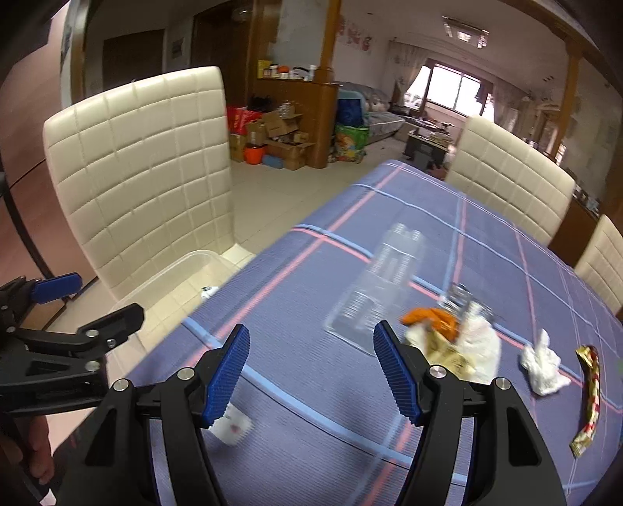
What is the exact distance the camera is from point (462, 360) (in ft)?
0.46

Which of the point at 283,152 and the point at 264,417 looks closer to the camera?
the point at 264,417

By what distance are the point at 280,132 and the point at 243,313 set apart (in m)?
2.15

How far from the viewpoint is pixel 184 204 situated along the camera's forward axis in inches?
18.33

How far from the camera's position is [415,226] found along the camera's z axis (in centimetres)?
31.2

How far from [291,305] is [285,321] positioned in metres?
0.02

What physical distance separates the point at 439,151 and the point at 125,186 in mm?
3249

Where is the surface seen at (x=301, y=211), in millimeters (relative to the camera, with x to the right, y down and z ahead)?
(-68, -376, 1666)

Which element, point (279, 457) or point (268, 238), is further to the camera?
point (268, 238)

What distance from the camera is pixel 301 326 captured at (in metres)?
0.19

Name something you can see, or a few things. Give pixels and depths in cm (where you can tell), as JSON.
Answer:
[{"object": "clear plastic tray", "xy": [375, 288]}, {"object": "crumpled tissue", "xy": [543, 364]}, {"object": "small white paper scrap", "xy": [233, 426], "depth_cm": 12.5}, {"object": "gold-red wrapper", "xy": [589, 401]}, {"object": "blue tablecloth", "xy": [311, 272], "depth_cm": 22.9}]

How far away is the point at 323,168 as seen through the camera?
2261mm

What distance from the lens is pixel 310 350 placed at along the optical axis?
0.17 m

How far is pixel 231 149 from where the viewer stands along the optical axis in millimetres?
2156

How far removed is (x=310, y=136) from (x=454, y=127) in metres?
4.25

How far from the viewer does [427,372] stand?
73mm

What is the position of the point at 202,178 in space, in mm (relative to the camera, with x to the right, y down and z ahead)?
(-240, -190, 467)

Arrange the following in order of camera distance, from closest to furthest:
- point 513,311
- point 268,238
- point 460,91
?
point 513,311
point 268,238
point 460,91
